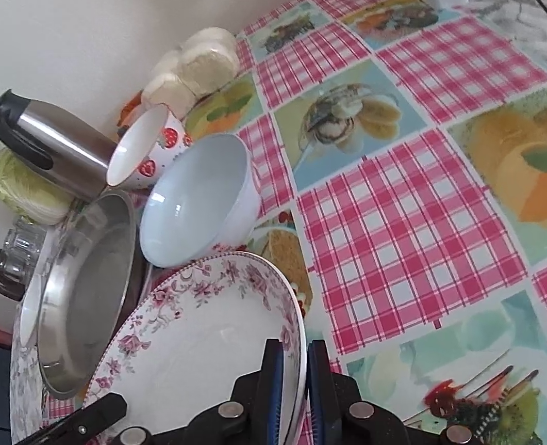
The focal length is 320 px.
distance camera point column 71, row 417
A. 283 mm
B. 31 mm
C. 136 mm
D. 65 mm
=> C
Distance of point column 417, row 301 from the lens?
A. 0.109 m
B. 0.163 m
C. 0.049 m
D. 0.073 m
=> B
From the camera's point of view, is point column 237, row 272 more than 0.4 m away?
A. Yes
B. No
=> B
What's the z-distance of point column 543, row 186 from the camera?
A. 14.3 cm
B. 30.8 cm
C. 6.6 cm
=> A
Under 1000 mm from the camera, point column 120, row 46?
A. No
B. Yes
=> B
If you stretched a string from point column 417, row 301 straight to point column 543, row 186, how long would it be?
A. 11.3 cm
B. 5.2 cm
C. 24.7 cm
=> A
